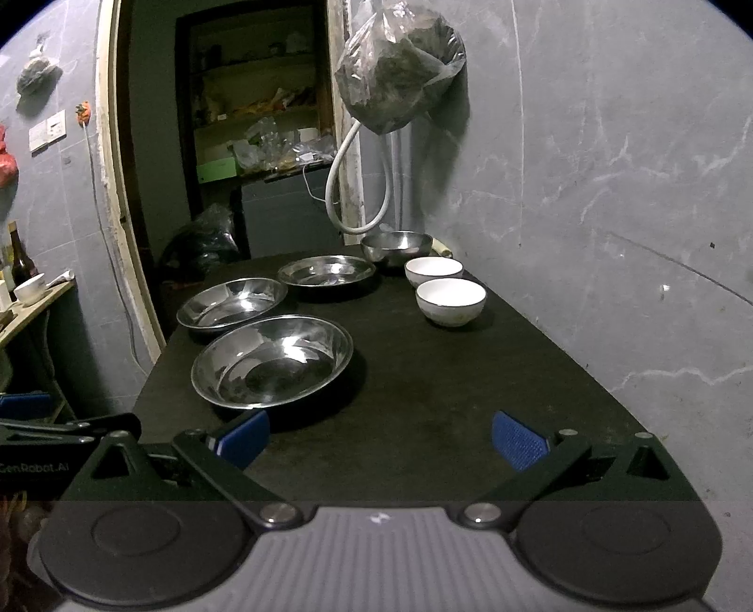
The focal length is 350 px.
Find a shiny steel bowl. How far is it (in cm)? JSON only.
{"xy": [390, 253], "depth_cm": 56.2}
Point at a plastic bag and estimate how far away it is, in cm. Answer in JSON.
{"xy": [404, 58], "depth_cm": 41.9}
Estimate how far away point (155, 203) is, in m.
1.594
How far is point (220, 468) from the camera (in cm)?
6.8
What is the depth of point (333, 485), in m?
0.234
